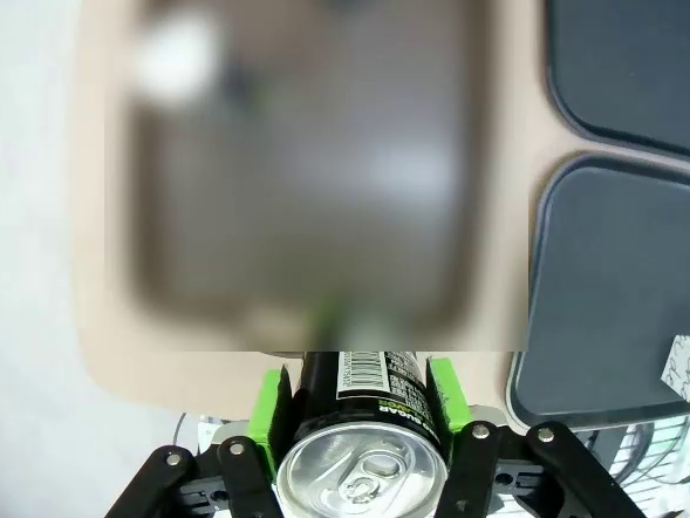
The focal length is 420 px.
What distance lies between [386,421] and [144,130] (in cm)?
32.1

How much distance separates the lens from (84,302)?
1.206 ft

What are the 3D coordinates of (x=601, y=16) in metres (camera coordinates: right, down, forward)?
(0.224, -0.215, 0.281)

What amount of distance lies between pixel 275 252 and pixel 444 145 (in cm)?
16.0

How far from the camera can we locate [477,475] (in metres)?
0.083

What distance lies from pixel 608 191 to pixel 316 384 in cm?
32.0

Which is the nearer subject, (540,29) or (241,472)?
(241,472)

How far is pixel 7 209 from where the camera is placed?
34.9cm

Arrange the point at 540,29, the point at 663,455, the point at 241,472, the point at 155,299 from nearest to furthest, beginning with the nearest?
the point at 241,472 → the point at 540,29 → the point at 155,299 → the point at 663,455

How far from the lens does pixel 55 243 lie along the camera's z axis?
35.5 centimetres

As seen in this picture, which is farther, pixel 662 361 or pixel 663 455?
pixel 663 455

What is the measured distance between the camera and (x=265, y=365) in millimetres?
371

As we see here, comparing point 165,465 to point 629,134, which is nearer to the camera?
point 165,465

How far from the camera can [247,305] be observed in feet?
1.165

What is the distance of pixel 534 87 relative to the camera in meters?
0.304

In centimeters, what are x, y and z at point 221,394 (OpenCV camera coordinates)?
(-11.9, 12.9, 38.1)

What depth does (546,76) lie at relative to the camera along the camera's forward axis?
301 mm

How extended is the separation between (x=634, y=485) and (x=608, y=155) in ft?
2.117

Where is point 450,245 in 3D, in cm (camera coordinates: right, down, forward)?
(8.5, -1.1, 33.5)

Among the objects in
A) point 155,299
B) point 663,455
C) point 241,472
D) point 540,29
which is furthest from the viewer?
point 663,455

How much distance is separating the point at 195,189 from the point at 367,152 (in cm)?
14.4

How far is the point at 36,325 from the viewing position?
382 mm

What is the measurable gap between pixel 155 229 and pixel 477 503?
1.113 feet
